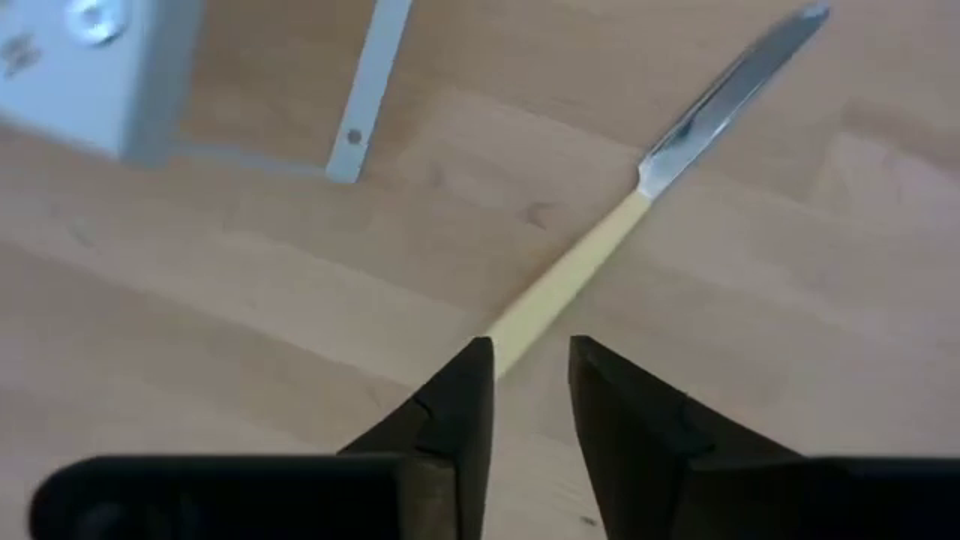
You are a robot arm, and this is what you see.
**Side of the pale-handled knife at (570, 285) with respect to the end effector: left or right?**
Right

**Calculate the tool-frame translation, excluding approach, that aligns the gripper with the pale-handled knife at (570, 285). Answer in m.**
0.031 metres right, 0.031 metres down

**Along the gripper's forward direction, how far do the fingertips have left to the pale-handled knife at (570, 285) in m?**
0.117 metres

